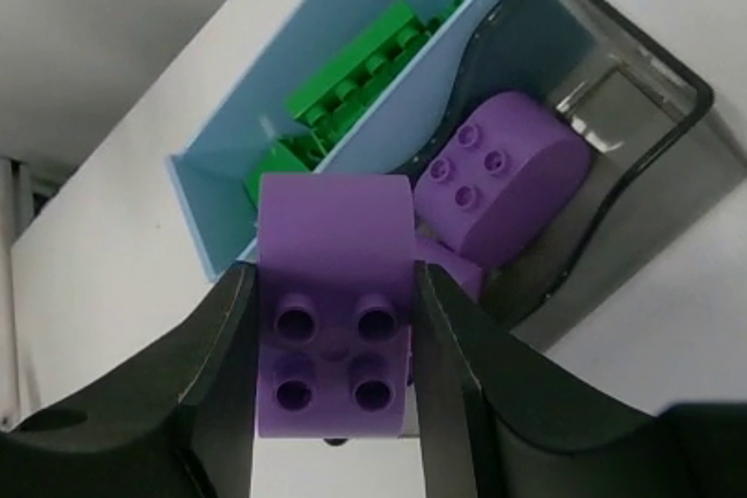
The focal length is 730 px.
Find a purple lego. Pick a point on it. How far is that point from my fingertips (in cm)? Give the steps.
Where the fingertips would meet: pixel (338, 279), depth ~ 14.9 cm
Purple lego: pixel (513, 164), depth ~ 25.1 cm
Forward = object depth - fingertip depth = 25.1 - 14.9 = 10.2 cm
Right of the fingertips ~ 5.8 cm
Down from the fingertips ~ -2.4 cm
Total distance = sqrt(forward**2 + right**2 + down**2) = sqrt(10.2**2 + 5.8**2 + (-2.4)**2) = 12.0 cm
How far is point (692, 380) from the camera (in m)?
0.23
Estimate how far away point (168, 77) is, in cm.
49.9
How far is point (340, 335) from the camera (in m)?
0.15
